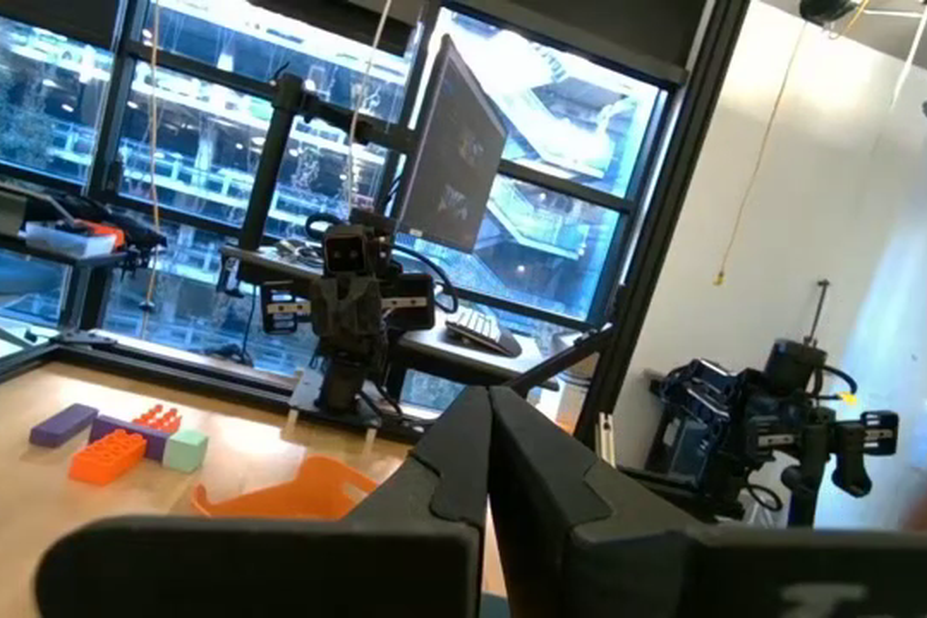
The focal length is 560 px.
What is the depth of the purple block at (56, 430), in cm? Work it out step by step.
Real size ≈ 6.7 cm
Opposite edges: (33, 444), (94, 409)
Size in the image = √((94 - 33)² + (444 - 409)²) = 70 px
Depth = focal length · real size / size in the image = 560 · 6.7 / 70 = 53.6 cm
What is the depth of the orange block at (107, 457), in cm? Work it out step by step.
Real size ≈ 6.8 cm
Opposite edges: (75, 478), (142, 436)
Size in the image = √((142 - 75)² + (478 - 436)²) = 79 px
Depth = focal length · real size / size in the image = 560 · 6.8 / 79 = 48.2 cm
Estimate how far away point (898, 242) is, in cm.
308.2
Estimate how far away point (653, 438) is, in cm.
329.1
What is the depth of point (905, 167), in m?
3.06
